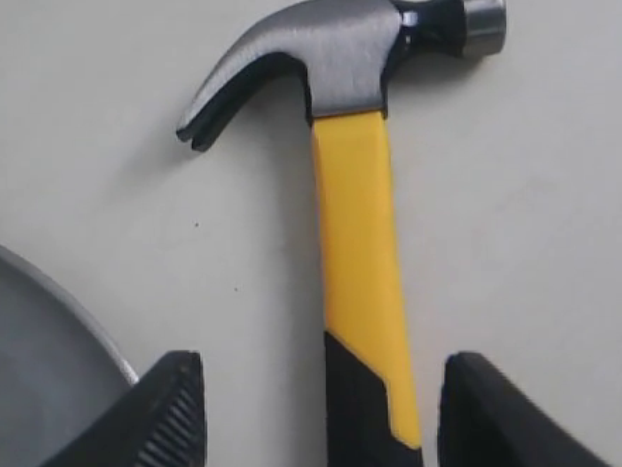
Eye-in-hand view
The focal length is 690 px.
Please give distance of pixel [327, 114] from pixel [363, 122]. (in cm) A rough figure will do.
Answer:
1cm
How far apart are pixel [322, 419] and pixel [487, 55] in real space, point to point (cm)? A rough figure will do.
Answer:
13cm
How far is pixel [299, 343] from me, looking through this camera (cm)? A rough figure will do.
Answer:
24cm
